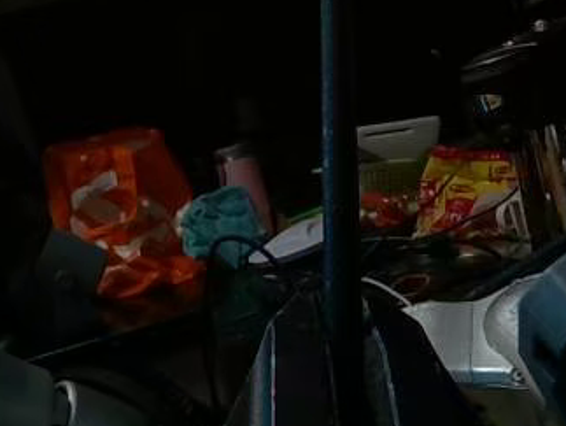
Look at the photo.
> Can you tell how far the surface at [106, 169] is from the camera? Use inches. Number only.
42.0
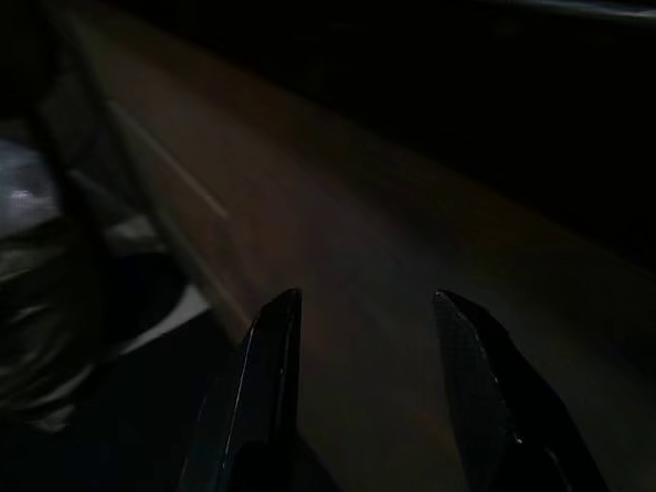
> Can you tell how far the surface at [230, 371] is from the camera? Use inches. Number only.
3.1
